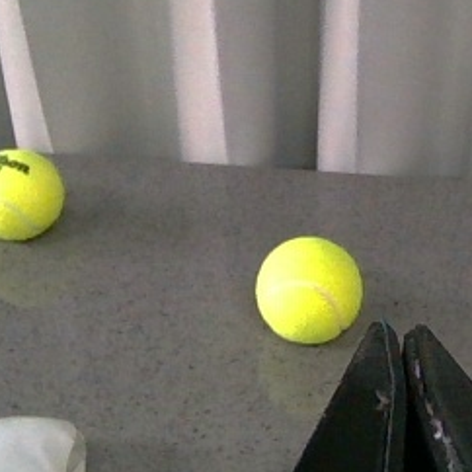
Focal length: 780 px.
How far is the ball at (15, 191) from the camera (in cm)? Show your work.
Real size: about 6.8 cm
Opposite edges: (15, 149), (15, 240)
Size in pixels = 240 - 149 = 91 px
Distance from the camera = focal length * real size / size in pixels = 780 * 6.8 / 91 = 58.3 cm
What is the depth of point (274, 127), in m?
0.719
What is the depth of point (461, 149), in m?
0.729
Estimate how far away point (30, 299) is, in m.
0.537
